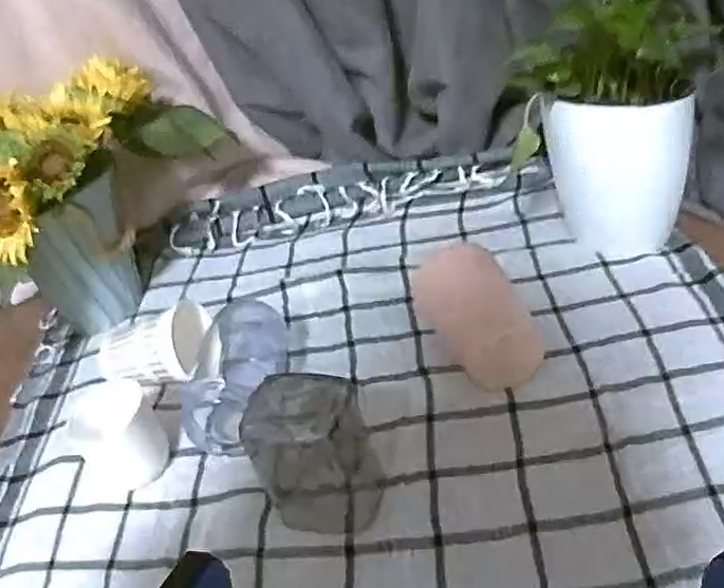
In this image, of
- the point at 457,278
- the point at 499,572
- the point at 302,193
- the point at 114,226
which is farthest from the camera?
the point at 302,193

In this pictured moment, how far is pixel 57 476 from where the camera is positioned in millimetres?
498

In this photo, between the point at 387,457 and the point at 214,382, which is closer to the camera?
the point at 387,457

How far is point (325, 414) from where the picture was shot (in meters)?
0.358

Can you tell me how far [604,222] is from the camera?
22.03 inches

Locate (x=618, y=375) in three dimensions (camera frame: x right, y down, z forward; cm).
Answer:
(18.6, 5.7, 44.4)

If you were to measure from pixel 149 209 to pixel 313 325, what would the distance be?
302 mm

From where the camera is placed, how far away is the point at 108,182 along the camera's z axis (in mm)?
622

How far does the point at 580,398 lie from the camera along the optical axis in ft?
1.426

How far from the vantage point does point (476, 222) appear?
2.211ft

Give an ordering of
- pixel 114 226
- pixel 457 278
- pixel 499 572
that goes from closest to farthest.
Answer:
pixel 499 572, pixel 457 278, pixel 114 226

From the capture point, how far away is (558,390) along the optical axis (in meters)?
0.449

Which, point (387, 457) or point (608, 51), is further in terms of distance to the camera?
point (608, 51)

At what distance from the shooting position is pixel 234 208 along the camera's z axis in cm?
75.6

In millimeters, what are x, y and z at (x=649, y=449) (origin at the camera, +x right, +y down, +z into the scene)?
(184, 98, 381)

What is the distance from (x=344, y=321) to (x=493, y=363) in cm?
17.5

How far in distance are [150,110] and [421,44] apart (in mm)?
292

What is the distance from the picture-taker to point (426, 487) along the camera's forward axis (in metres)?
0.405

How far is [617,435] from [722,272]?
208mm

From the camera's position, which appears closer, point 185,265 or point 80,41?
point 80,41

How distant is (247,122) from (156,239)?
17.6cm

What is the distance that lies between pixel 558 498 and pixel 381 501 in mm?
114

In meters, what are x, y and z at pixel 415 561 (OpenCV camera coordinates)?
(0.029, 0.157, 0.360)
